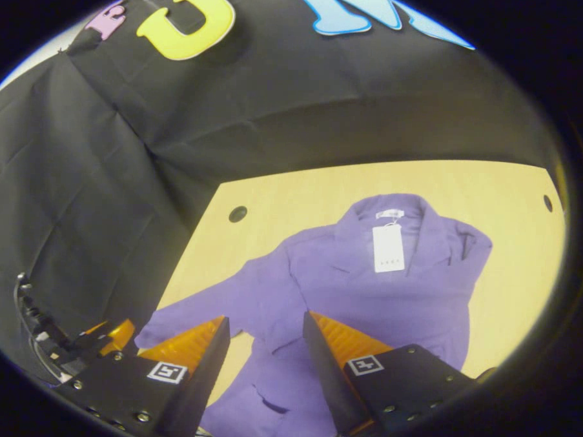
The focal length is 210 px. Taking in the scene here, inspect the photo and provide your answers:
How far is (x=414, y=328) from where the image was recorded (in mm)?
204

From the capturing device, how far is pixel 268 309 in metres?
0.315

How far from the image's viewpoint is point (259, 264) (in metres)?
0.393

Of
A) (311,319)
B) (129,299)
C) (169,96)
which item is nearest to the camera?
(311,319)

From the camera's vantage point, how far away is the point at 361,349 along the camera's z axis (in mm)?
87

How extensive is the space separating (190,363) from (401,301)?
27.6 centimetres

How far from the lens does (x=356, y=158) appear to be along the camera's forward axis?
1.606 ft

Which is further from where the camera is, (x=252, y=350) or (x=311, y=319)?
(x=252, y=350)

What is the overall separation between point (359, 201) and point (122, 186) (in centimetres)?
89.6

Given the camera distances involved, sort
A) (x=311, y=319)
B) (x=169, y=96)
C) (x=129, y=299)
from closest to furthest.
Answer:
1. (x=311, y=319)
2. (x=169, y=96)
3. (x=129, y=299)

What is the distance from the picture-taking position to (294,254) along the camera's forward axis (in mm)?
382

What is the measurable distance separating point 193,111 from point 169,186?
19.62 inches

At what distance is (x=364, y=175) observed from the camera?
1.555 feet

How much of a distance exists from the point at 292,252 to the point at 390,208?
0.685 feet

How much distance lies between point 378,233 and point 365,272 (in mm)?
86

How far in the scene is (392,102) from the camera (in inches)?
12.82

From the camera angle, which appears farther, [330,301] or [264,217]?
[264,217]

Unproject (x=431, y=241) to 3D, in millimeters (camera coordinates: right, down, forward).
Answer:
(228, 38, 276)

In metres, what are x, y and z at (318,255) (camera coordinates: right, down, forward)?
(0.050, 0.075, 0.363)

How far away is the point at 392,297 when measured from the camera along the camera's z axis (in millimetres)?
255

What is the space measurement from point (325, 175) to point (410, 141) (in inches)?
9.72

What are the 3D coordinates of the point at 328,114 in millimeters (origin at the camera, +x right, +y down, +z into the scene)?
(91, -261, 405)

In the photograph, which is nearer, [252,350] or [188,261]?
[252,350]
